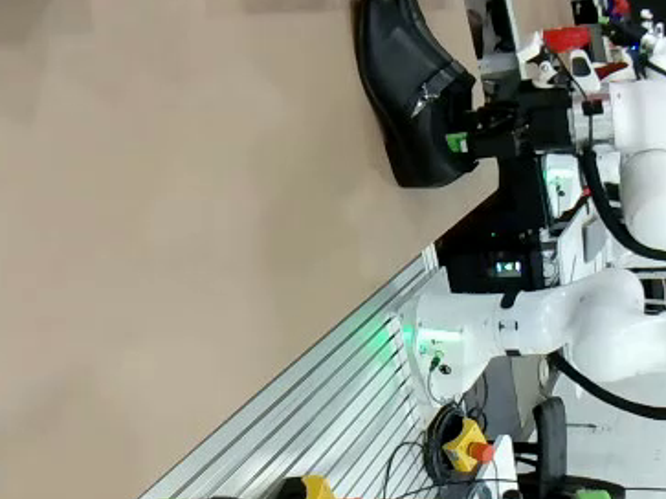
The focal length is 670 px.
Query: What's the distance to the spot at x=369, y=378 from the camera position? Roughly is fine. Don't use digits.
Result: One hundred two centimetres.
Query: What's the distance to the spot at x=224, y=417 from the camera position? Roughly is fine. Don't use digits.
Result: Fifty-four centimetres.
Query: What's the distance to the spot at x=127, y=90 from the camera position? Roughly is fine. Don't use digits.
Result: Forty-nine centimetres.
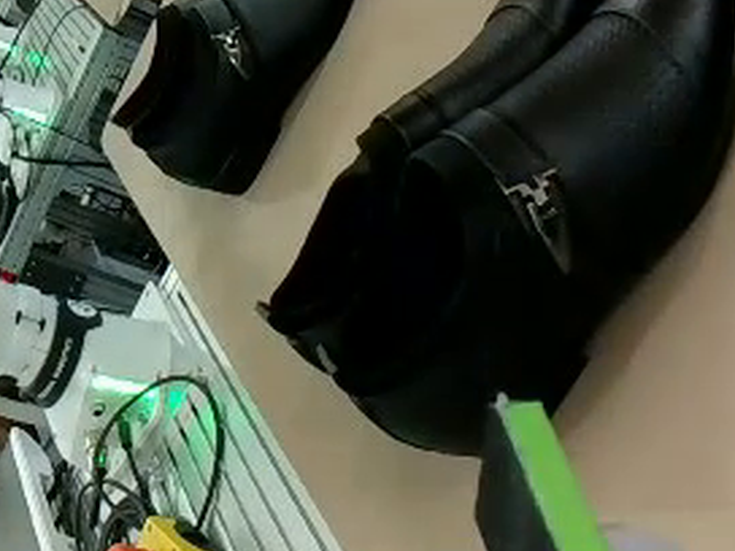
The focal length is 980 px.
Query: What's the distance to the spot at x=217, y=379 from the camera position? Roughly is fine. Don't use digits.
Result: One hundred two centimetres.
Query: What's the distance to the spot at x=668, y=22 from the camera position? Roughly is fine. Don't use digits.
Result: Forty-one centimetres.
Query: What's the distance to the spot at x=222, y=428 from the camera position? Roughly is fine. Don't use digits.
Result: Ninety-eight centimetres.
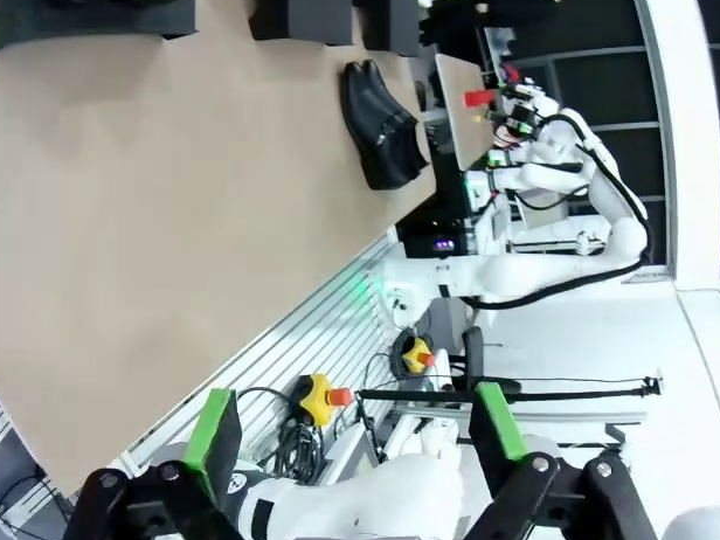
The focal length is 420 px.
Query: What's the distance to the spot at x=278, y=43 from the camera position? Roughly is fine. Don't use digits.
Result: Sixty-two centimetres.
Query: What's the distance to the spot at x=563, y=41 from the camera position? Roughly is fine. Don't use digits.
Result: Three hundred seventy-one centimetres.
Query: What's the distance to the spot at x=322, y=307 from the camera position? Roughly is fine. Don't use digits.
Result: Ninety-two centimetres.
